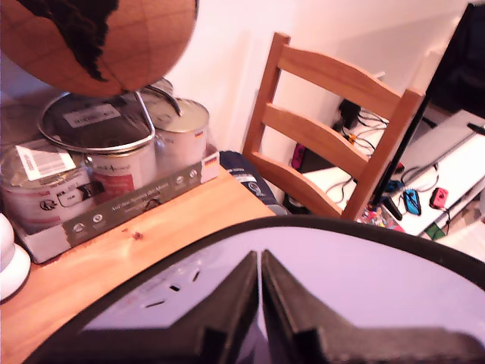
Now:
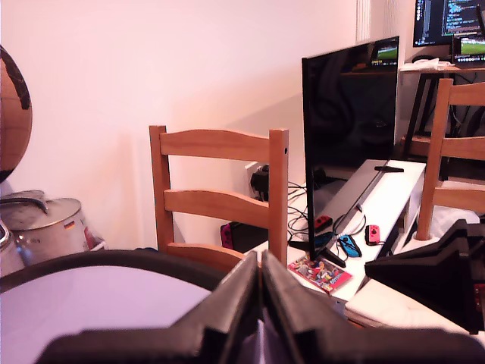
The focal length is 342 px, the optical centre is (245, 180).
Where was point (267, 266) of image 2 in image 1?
on the gripper
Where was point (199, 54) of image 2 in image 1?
out of view
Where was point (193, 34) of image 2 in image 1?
out of view
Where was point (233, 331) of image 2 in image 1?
on the gripper
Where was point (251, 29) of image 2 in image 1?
out of view
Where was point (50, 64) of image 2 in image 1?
out of view
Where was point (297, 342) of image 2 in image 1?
on the gripper
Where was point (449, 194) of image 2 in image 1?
out of view
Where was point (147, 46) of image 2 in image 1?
out of view
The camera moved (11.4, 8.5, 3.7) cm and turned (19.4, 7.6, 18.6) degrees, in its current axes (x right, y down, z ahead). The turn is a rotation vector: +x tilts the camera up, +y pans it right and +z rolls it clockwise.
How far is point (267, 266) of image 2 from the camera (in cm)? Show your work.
Same point in image 1: it moves with the camera, so can't triangulate
Depth ~ 11.4 cm
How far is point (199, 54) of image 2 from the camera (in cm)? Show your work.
Same point in image 1: out of view, so can't triangulate
Depth ~ 92.6 cm
